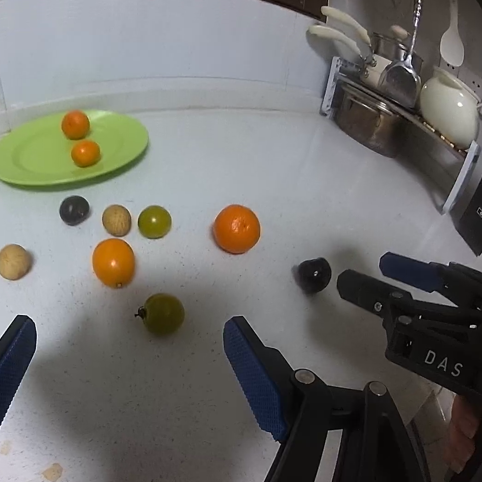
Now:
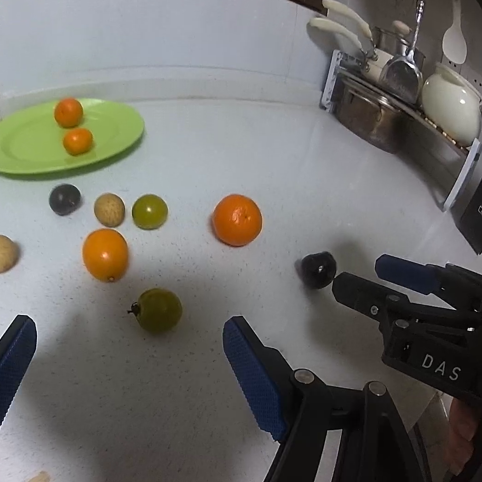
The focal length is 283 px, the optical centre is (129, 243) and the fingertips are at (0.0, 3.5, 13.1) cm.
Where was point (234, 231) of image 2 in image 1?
[233, 239]
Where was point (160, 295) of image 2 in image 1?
[164, 300]
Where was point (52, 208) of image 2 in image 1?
[62, 218]
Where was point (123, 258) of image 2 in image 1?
[130, 266]
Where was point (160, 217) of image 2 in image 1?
[164, 227]
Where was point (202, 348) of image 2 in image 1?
[202, 349]
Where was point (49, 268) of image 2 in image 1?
[61, 275]
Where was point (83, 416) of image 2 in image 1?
[93, 412]
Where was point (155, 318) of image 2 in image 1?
[159, 321]
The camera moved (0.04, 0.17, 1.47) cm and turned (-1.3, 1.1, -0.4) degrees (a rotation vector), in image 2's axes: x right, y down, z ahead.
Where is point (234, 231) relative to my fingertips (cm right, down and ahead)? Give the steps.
Match in image 1: (233, 239)
Lens distortion: small
Corrected for the turn = (233, 239) rotated by (1.3, -1.1, 0.4) degrees = (227, 233)
Disparity in x = 227 - 234 = -7 px, too small to triangulate
Depth: about 19.9 cm
Right of the camera: about 7.7 cm
Down from the camera: about -0.9 cm
Offset = (right, down, depth) - fingertips = (7.7, -0.9, 19.9) - (0.0, 3.5, 13.1) = (7.7, -4.4, 6.8) cm
Between the fingers? no
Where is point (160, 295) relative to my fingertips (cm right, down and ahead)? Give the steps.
Match in image 1: (164, 300)
Lens distortion: small
Corrected for the turn = (164, 300) rotated by (1.3, -1.1, 0.4) degrees = (158, 293)
Disparity in x = 158 - 160 = -2 px, too small to triangulate
Depth: about 16.2 cm
Right of the camera = (x - centre x) * depth / focal length = (160 - 129) * 16.2 / 283 = 1.8 cm
Down from the camera = (y - centre y) * depth / focal length = (295 - 243) * 16.2 / 283 = 3.0 cm
Offset = (right, down, depth) - fingertips = (1.8, 3.0, 16.2) - (0.0, 3.5, 13.1) = (1.8, -0.5, 3.1) cm
Between the fingers? no
